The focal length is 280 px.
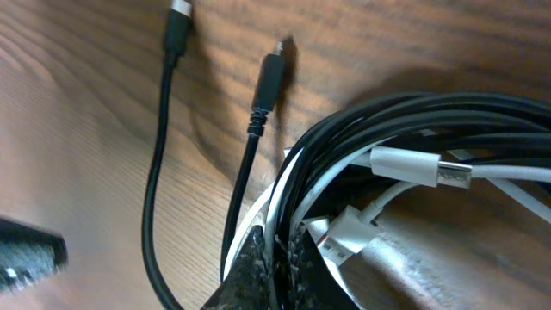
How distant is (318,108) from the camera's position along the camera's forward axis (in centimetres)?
10.8

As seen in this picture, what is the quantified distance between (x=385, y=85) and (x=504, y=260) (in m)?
0.066

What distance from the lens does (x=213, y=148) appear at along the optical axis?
137mm

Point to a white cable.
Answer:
(508,172)

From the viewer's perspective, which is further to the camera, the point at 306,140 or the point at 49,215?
the point at 49,215

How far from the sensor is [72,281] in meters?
0.238

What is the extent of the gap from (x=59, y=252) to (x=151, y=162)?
0.059 m

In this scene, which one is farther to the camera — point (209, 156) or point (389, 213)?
point (209, 156)

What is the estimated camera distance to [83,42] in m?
0.179

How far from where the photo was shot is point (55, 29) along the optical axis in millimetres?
193

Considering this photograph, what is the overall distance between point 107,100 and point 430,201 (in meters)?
0.184

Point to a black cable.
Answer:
[405, 120]

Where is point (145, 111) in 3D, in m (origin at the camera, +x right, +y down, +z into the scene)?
(-0.072, -0.024, 0.158)

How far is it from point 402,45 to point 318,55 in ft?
0.095

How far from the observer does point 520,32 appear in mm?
76

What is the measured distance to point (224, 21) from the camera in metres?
0.123

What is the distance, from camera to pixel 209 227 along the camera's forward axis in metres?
0.146

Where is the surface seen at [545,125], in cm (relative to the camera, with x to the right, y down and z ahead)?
(6.8, -0.7, 6.9)
